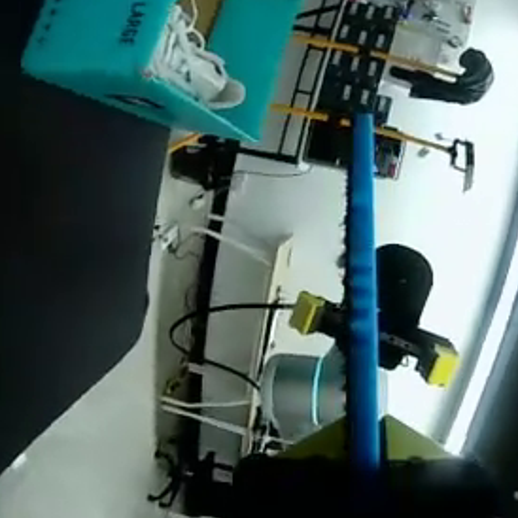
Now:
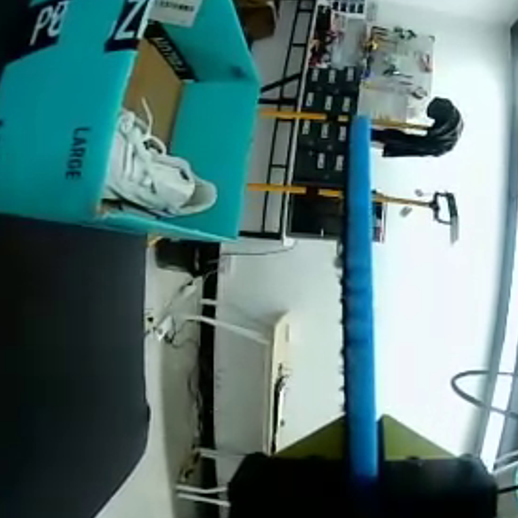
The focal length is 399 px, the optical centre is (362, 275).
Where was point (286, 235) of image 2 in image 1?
[302, 159]
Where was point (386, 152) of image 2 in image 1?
[413, 92]
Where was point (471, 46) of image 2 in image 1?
[514, 7]
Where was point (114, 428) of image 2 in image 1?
[114, 309]
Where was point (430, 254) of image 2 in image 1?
[441, 196]
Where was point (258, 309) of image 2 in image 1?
[263, 229]
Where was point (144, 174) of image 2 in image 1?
[182, 62]
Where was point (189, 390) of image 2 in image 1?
[186, 303]
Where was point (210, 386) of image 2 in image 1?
[207, 301]
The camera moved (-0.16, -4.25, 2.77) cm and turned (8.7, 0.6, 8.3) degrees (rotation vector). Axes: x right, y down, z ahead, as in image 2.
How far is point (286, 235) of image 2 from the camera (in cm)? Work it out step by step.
Match in image 1: (302, 159)
Lens distortion: small
Corrected for the turn = (302, 159) rotated by (-8.7, -0.6, -8.3) degrees = (288, 232)
Disparity in y = 232 − 235 = -3 px, too small to triangulate
Depth by eye ≈ 265.7 cm
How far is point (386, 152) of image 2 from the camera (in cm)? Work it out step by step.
Match in image 1: (413, 92)
Lens distortion: too large to triangulate
Depth by eye ≈ 255.5 cm
